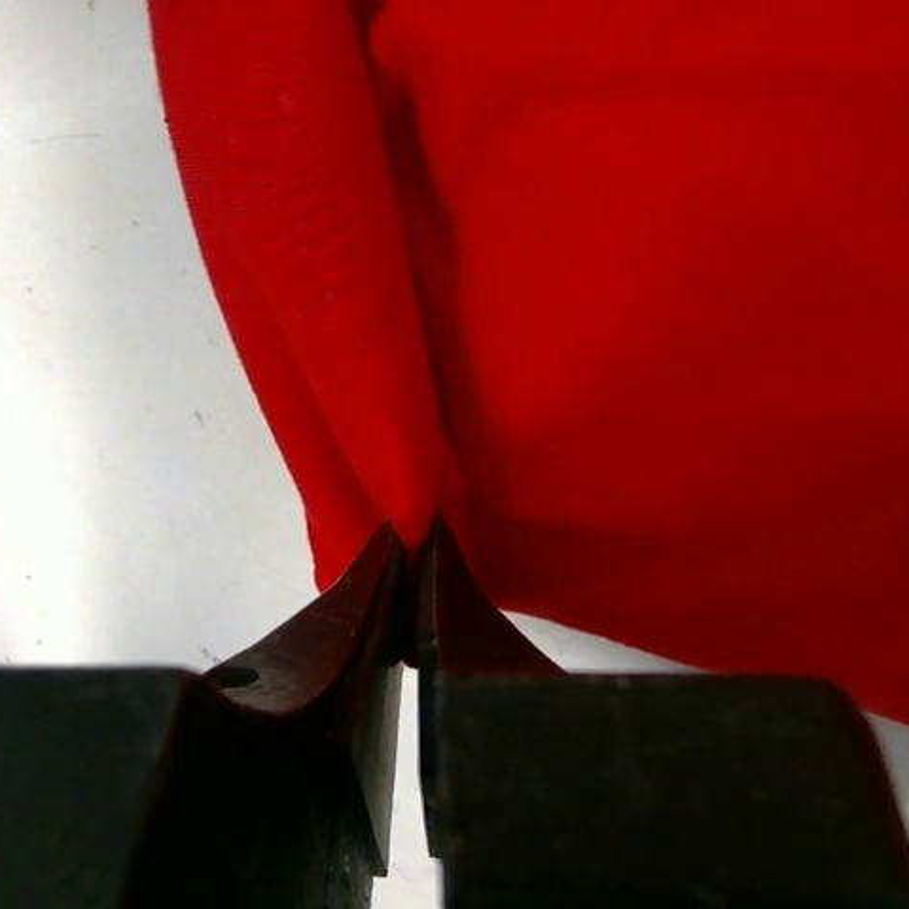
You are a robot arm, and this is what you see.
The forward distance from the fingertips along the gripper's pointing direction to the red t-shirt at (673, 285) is 0.5 cm.
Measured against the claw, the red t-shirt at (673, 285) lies right.
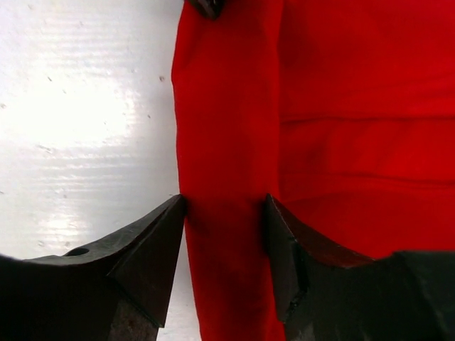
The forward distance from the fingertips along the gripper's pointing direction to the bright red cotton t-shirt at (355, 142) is 3.7 cm.
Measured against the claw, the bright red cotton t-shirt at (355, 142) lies right.
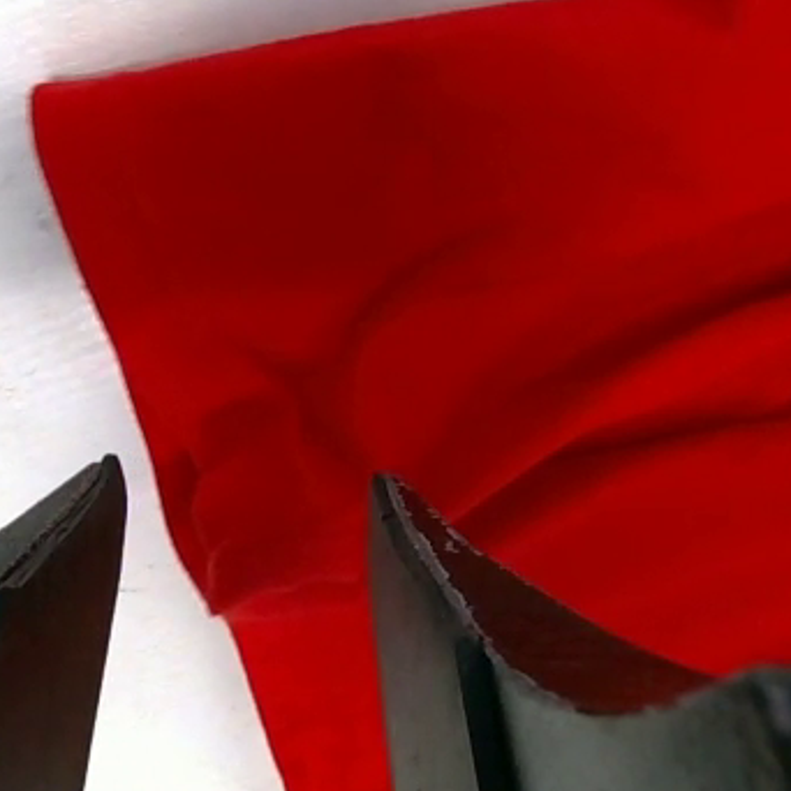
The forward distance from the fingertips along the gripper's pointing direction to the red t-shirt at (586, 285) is 5.7 cm.
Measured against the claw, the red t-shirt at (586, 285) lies right.
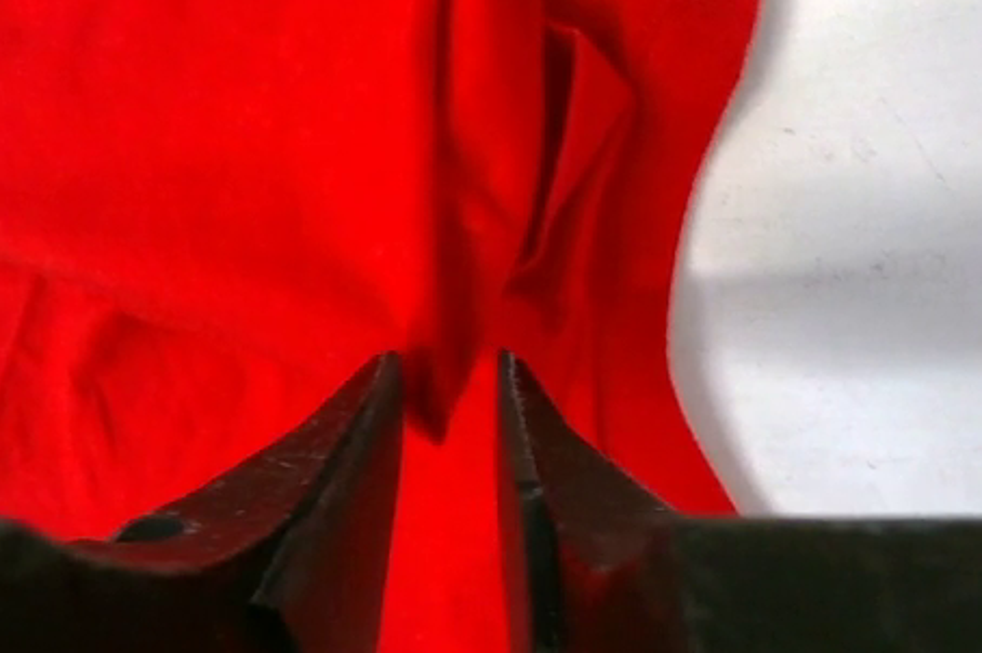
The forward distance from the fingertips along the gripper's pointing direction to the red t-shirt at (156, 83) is 7.5 cm.
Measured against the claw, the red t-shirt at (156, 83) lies left.
